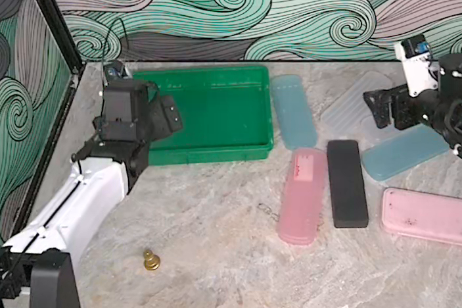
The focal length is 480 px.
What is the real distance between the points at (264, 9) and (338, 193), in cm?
47.6
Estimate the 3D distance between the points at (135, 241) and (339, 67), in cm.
64.0
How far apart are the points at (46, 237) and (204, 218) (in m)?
0.505
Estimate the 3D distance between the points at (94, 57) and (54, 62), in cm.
10.7
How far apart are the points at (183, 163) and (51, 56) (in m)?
0.449
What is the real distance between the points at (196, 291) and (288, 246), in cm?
18.7
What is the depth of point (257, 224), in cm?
95.1
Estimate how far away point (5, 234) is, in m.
0.971
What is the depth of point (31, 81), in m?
1.077
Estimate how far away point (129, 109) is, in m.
0.673
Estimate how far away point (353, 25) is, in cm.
120.0
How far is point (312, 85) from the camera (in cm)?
118.7
